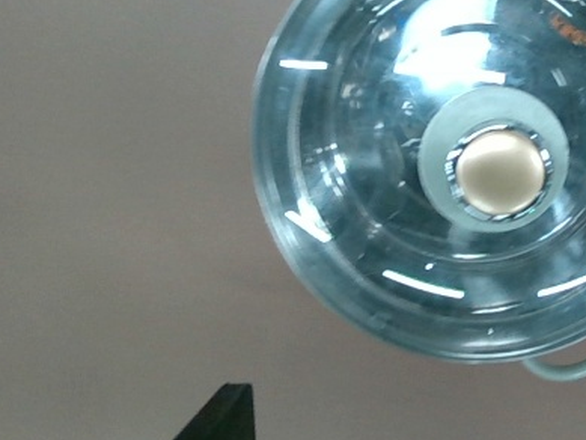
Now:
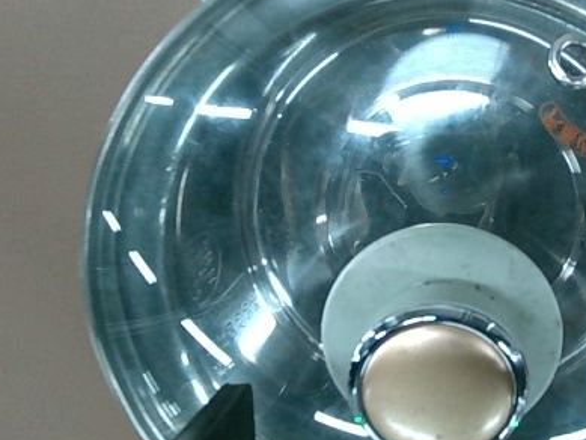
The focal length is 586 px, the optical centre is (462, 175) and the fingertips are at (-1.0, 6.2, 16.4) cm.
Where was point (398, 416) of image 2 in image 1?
[479, 187]
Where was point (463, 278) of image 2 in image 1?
[509, 116]
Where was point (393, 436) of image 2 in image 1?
[476, 200]
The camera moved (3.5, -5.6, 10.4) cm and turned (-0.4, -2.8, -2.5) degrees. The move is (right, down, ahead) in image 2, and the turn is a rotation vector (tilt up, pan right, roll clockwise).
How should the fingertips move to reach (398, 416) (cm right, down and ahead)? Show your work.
In image 1: (479, 187)
Lens distortion: small
With the camera's turn undone = (479, 187) rotated by (0.4, 2.8, 2.5) degrees = (507, 184)
Parallax in y = 184 - 416 = -232 px
Pixels from centre = 184 - 175 = 9 px
Depth = (focal length · move down - pixels from centre · move ahead) / parallax = (586 · (-5.6) - 9 · 10.4) / (-232) = (-3281.6 - 93.6) / (-232) = -3375.2 / (-232) = 14.5 cm
Right of the camera = (x - centre x) · depth / focal length = (398 - 462) · 14.5 / 586 = -1.6 cm
Down from the camera = (y - centre y) · depth / focal length = (416 - 175) · 14.5 / 586 = 6.0 cm
From the fingertips = (right, down, depth) - fingertips = (-1.6, 6.0, 14.5) - (-1.0, 6.2, 16.4) = (-0.6, -0.2, -1.9) cm
Between the fingers? yes
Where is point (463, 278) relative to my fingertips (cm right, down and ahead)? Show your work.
In image 1: (509, 116)
Lens distortion: small
With the camera's turn undone = (509, 116) rotated by (0.4, 2.8, 2.5) degrees = (541, 114)
Parallax in y = 114 - 278 = -164 px
Pixels from centre = 114 - 175 = -61 px
Depth = (focal length · move down - pixels from centre · move ahead) / parallax = (586 · (-5.6) - (-61) · 10.4) / (-164) = (-3281.6 - (-634.4)) / (-164) = -2647.2 / (-164) = 16.1 cm
Right of the camera = (x - centre x) · depth / focal length = (463 - 462) · 16.1 / 586 = 0.0 cm
Down from the camera = (y - centre y) · depth / focal length = (278 - 175) · 16.1 / 586 = 2.8 cm
From the fingertips = (right, down, depth) - fingertips = (0.0, 2.8, 16.1) - (-1.0, 6.2, 16.4) = (1.0, -3.4, -0.3) cm
Between the fingers? no
